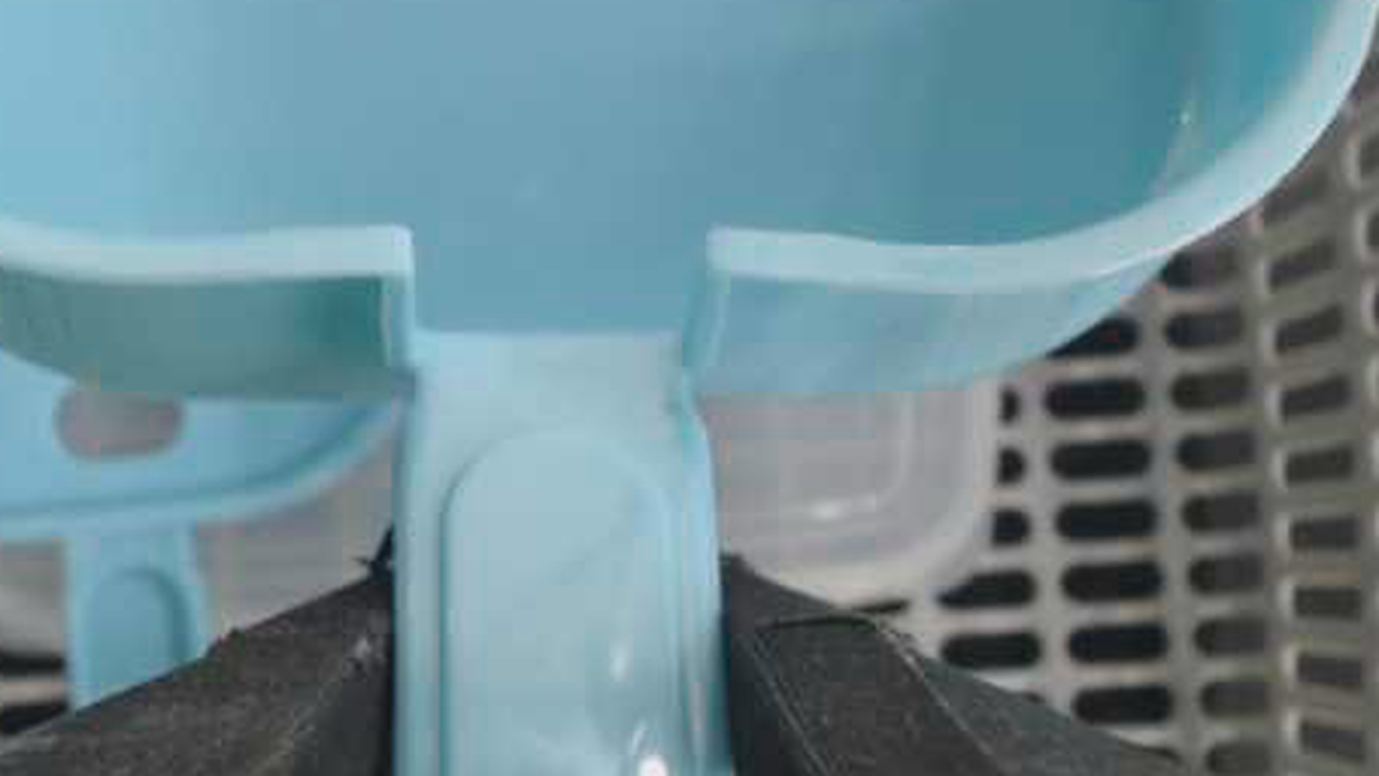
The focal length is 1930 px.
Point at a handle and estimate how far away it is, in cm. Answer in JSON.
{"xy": [137, 604], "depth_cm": 36.1}
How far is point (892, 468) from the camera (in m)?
0.377
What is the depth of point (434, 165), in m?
0.183
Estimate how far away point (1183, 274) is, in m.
0.443
